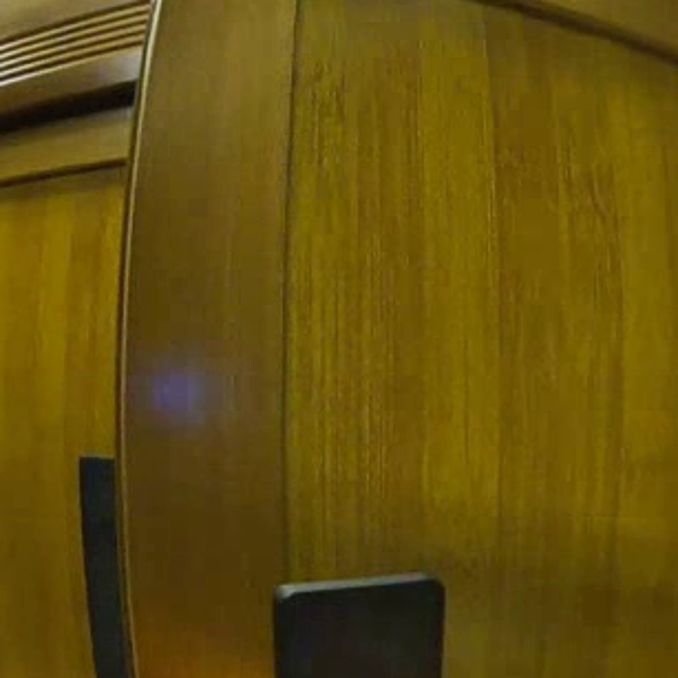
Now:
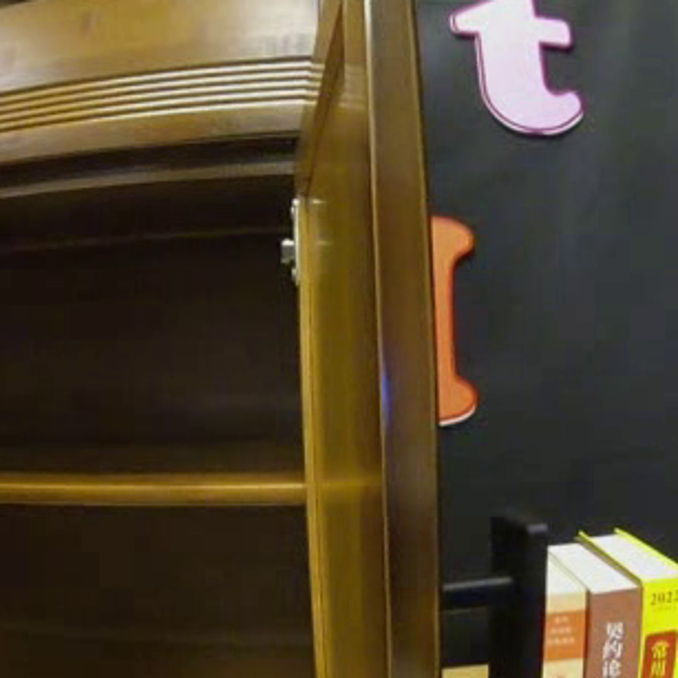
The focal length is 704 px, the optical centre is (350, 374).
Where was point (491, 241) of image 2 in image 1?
out of view
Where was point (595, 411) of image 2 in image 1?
out of view
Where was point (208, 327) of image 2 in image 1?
hidden
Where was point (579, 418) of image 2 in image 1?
out of view
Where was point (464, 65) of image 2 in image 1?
out of view
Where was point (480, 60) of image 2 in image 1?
out of view
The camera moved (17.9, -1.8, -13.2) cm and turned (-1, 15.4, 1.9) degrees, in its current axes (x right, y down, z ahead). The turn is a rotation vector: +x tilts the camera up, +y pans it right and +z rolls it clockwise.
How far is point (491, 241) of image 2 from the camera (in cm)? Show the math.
Match in image 1: out of view, so can't triangulate
Depth ≈ 96.3 cm
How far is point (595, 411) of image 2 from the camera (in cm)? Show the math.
Match in image 1: out of view, so can't triangulate
Depth ≈ 95.5 cm
